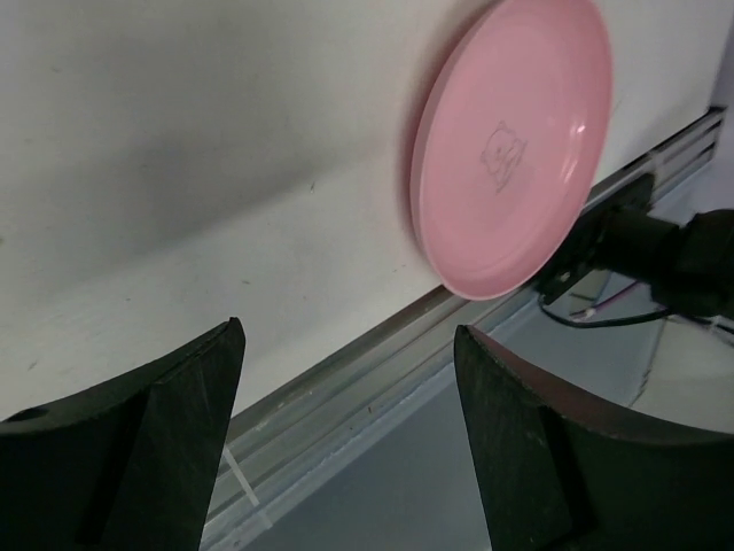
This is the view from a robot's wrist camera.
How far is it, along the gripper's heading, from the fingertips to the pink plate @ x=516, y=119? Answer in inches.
7.8 inches

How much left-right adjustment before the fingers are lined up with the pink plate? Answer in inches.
right: 4.2 inches

